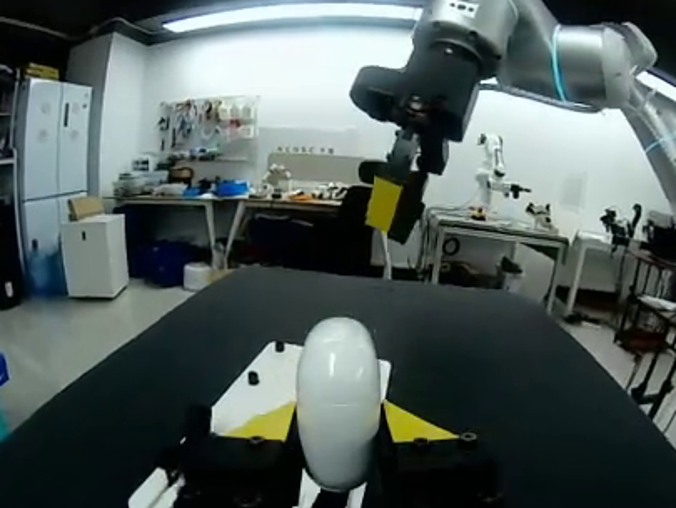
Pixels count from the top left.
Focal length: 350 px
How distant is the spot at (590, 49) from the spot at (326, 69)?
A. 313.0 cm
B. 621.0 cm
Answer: A. 313.0 cm
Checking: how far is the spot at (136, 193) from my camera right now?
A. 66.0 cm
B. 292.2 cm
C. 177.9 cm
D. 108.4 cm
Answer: B. 292.2 cm
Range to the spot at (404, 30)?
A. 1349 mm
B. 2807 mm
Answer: B. 2807 mm
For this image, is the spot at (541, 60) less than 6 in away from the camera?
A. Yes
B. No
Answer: B. No
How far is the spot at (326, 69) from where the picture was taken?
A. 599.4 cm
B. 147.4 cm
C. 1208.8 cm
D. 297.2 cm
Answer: D. 297.2 cm
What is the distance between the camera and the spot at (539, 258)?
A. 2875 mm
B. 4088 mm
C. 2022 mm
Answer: A. 2875 mm
